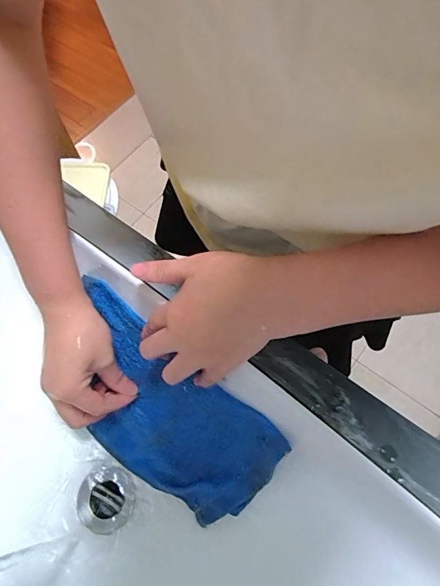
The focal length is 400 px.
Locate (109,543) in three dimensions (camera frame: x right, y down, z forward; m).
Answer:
(-0.104, 0.235, 0.375)

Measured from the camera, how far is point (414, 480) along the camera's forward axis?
0.338 meters

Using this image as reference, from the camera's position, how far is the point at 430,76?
0.524ft

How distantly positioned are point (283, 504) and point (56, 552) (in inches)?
8.47

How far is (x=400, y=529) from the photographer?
29.3 cm

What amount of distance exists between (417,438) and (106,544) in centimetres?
30.3

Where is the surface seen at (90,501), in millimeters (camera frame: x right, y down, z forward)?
(-129, 209, 399)

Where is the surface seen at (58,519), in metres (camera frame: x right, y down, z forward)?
(-0.155, 0.218, 0.384)

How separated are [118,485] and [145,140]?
161.7 cm

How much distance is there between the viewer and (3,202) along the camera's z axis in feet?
0.985

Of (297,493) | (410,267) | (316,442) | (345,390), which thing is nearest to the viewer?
(410,267)

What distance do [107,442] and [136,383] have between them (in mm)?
70

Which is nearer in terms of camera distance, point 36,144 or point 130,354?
point 36,144

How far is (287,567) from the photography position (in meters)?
0.337

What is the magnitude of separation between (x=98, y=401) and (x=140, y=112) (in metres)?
1.609

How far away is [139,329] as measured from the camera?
382mm

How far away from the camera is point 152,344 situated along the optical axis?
12.54 inches

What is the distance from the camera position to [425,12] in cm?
14.9

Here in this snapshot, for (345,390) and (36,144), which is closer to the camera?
(36,144)

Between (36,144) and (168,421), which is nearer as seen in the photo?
(36,144)

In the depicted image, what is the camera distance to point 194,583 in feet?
1.135

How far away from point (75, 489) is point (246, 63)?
1.324ft

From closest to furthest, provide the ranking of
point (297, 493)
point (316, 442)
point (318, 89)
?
point (318, 89) → point (316, 442) → point (297, 493)
